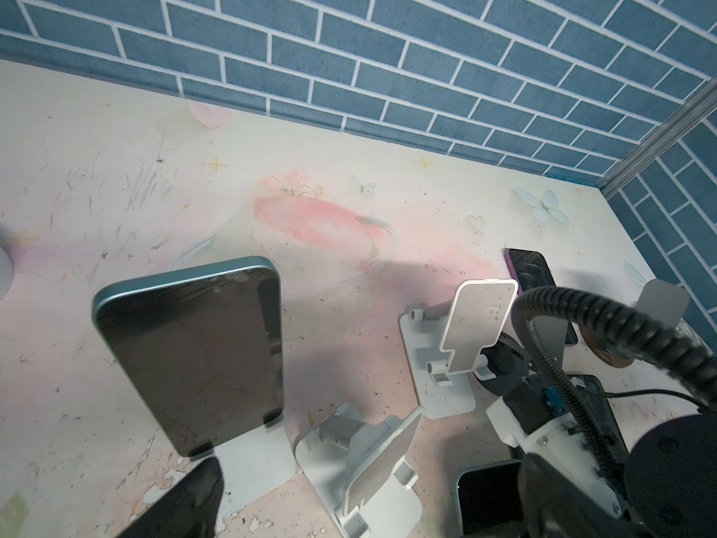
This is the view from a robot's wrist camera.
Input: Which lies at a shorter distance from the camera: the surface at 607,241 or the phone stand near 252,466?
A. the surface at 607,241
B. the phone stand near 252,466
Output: B
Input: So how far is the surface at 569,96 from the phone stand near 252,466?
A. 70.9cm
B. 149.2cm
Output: A
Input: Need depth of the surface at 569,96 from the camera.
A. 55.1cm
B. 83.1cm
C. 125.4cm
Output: A
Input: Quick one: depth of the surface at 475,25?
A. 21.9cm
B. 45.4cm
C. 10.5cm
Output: B
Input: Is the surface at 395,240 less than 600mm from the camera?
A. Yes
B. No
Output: A
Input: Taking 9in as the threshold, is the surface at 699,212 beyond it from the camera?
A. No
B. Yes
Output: B
